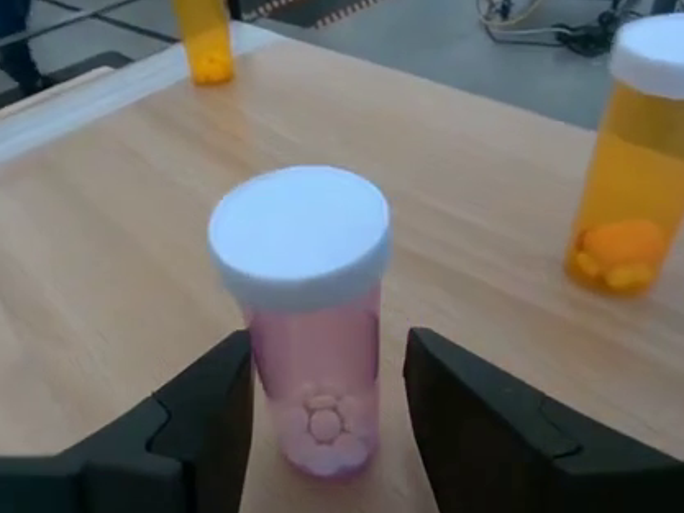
Judging from the image, how far is the pink medicine bottle @ 305,345 from the spot at 40,249? -> approx 13 cm
Who is nearer to the camera, the spot at 583,410 or the pink medicine bottle @ 305,345? -> the pink medicine bottle @ 305,345
Figure out whether the spot at 155,156 or the spot at 279,361 is nearer the camera. -> The spot at 279,361 is nearer the lens.
